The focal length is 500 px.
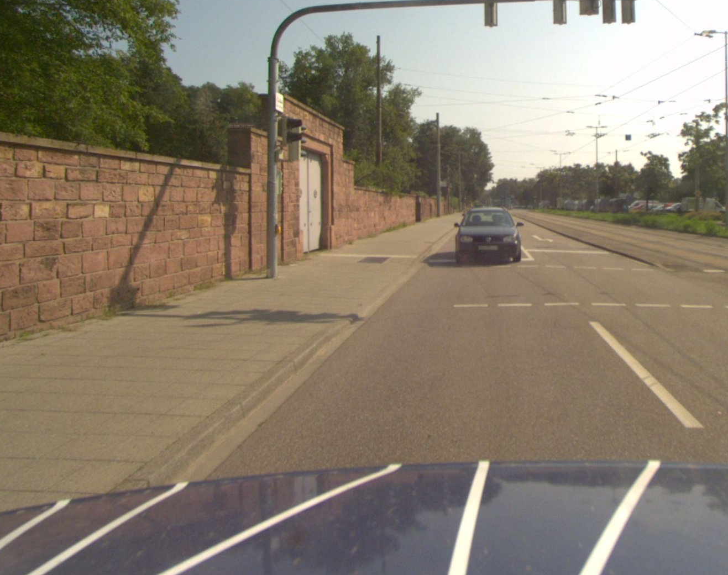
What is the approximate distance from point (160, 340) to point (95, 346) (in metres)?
0.59

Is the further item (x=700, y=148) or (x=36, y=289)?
(x=700, y=148)

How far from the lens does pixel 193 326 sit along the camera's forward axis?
736 centimetres

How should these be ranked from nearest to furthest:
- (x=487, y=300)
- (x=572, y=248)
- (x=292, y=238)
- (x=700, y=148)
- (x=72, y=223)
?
1. (x=72, y=223)
2. (x=487, y=300)
3. (x=292, y=238)
4. (x=572, y=248)
5. (x=700, y=148)

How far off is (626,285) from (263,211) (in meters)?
7.74

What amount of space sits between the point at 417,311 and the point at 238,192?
4.60 metres

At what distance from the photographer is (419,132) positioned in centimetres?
7111

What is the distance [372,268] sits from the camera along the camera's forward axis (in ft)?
41.8

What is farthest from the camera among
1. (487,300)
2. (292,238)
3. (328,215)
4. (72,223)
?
(328,215)

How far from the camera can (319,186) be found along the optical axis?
15456 mm

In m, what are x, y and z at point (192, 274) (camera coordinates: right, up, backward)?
(-2.64, 0.29, -9.20)

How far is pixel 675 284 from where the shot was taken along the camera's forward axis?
941 centimetres

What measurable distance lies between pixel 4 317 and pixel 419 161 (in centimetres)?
5894

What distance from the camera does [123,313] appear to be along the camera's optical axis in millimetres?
7744

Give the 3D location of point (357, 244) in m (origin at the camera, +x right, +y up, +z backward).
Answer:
(-0.08, 1.55, -18.34)

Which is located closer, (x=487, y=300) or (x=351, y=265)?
(x=487, y=300)

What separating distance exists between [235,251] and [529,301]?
569cm

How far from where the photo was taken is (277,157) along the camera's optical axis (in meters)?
11.9

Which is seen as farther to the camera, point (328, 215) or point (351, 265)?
point (328, 215)

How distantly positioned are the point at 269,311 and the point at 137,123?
32.9 ft

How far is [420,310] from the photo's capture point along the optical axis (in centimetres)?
803

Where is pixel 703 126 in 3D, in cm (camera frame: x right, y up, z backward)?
(2988, 1388, -3757)

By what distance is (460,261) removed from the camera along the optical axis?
12.8 m
